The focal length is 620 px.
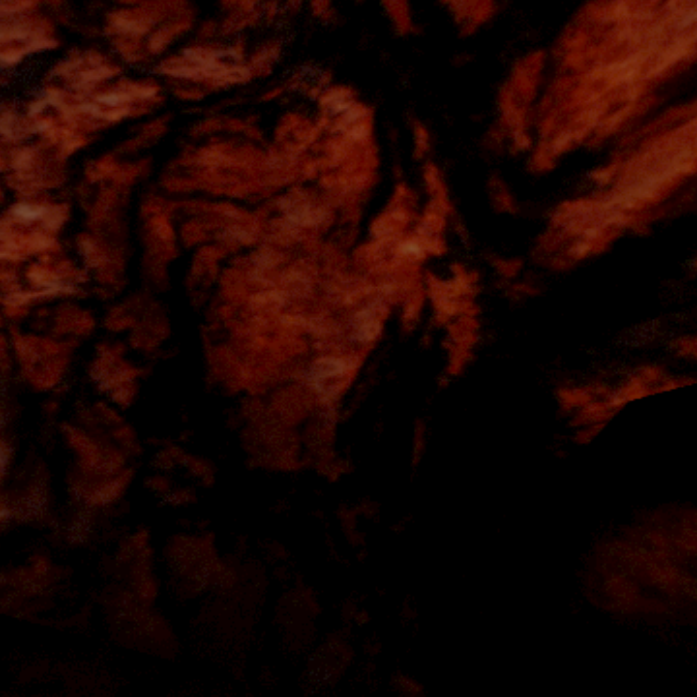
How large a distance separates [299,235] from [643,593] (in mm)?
4778

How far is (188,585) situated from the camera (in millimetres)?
4608

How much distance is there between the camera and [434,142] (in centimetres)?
464

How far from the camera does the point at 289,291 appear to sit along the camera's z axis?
484 centimetres

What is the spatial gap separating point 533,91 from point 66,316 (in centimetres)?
370

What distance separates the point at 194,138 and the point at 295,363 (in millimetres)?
1966

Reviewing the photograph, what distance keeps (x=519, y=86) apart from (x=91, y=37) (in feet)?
11.0

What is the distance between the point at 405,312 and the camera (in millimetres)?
4737

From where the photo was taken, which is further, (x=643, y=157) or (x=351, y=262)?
(x=351, y=262)

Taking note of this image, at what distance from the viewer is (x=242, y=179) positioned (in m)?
4.94

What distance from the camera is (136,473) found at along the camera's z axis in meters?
4.67

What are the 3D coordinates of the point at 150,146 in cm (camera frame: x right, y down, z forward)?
(-158, -159, 484)

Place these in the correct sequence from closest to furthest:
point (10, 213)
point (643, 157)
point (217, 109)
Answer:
1. point (643, 157)
2. point (10, 213)
3. point (217, 109)

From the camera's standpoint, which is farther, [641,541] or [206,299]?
[641,541]

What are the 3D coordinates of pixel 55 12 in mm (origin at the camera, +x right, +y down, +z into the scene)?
(-2362, -2679, 4885)

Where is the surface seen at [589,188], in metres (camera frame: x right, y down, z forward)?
(1.55, -1.03, 4.20)

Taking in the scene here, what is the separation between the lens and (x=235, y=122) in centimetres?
502

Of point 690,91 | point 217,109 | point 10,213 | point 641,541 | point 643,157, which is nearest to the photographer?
point 690,91

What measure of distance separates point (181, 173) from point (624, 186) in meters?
3.17

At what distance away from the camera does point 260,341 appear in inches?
192

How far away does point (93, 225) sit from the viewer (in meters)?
4.88

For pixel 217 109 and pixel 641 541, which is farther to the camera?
pixel 641 541

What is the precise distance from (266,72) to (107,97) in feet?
4.20
